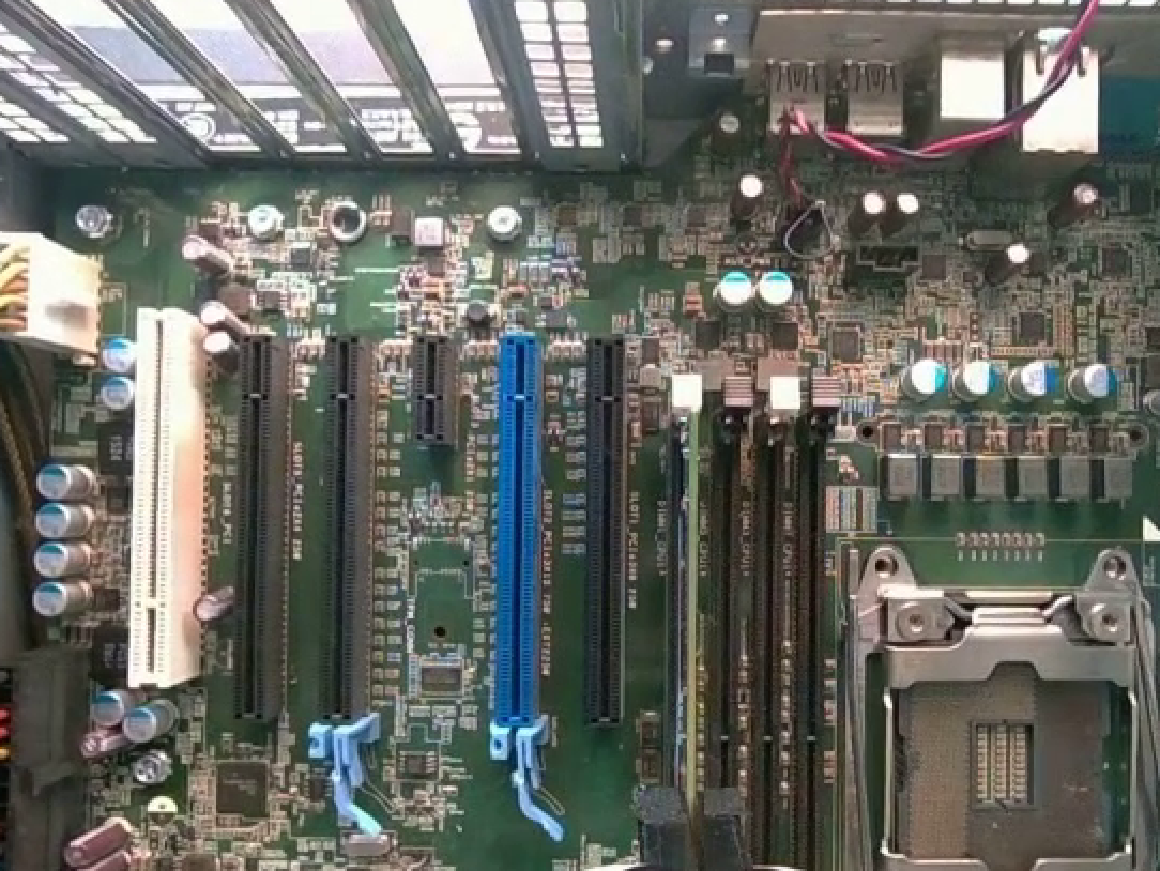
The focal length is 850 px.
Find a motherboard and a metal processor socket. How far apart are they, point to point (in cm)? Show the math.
Motherboard: pixel (996, 328), depth ≈ 20.9 cm
Metal processor socket: pixel (1006, 758), depth ≈ 20.4 cm
Gap in the image plane ≈ 10.6 cm
Depth gap = 20.9 − 20.4 = 0.5 cm
Total distance = √(gap in the image plane² + depth gap²) = √(10.6² + 0.5²) = 10.6 cm
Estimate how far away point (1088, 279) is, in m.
0.21
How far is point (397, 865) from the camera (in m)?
0.20
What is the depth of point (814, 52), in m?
0.19
